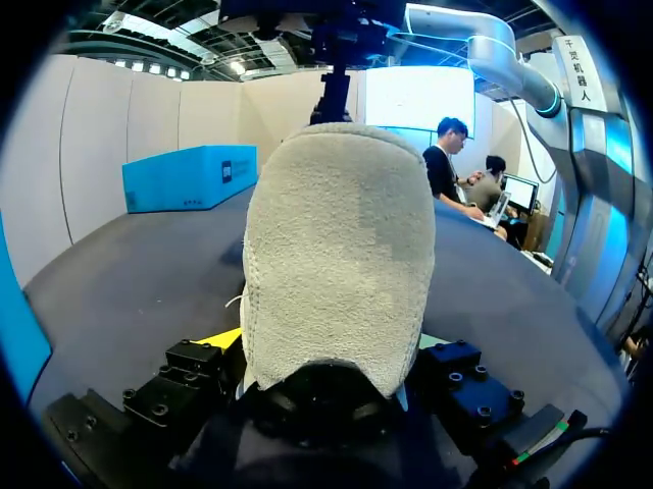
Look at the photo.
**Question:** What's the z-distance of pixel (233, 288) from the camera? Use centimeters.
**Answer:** about 18.3 centimeters

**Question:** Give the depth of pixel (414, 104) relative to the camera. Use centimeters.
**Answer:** about 146.4 centimeters

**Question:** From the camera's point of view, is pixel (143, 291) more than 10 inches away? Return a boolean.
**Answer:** false

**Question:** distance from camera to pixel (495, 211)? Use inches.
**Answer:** about 45.7 inches

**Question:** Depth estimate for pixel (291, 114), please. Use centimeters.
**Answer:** about 210.3 centimeters

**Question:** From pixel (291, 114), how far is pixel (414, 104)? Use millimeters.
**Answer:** about 1363 millimeters

